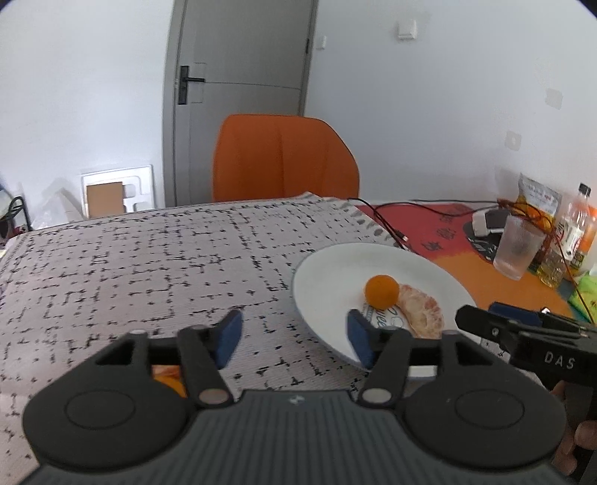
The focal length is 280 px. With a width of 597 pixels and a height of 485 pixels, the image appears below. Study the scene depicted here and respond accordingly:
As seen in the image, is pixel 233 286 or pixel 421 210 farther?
pixel 421 210

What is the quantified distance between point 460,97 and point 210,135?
52.06 inches

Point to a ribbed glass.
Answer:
(517, 248)

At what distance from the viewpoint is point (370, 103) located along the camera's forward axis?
110.6 cm

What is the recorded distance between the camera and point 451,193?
0.83m

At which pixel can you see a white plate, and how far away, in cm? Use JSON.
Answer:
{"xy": [328, 269], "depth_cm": 31.0}

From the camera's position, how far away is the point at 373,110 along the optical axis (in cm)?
109.7

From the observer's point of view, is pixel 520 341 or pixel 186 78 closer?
pixel 520 341

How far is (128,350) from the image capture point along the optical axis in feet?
0.26

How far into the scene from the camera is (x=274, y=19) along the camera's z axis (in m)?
1.24

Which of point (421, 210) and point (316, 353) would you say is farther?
point (421, 210)

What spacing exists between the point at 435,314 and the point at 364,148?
43.23 inches

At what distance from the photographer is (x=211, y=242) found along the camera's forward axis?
37.3cm

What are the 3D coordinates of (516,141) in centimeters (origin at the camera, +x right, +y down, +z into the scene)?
(63.2, -31.0, 56.2)

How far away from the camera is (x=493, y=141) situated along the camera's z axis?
63.4 centimetres

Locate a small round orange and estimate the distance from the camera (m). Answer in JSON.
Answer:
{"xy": [381, 290], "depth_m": 0.275}

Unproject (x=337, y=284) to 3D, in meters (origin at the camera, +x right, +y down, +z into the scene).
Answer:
(0.047, 0.039, 0.304)

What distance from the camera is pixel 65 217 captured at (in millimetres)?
1110

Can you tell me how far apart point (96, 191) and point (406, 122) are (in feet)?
5.33

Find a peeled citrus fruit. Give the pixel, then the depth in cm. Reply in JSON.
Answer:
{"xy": [424, 315], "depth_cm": 26.3}

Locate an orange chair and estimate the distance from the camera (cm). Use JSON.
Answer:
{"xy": [284, 160], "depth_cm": 80.1}

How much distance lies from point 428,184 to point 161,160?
140.2 centimetres
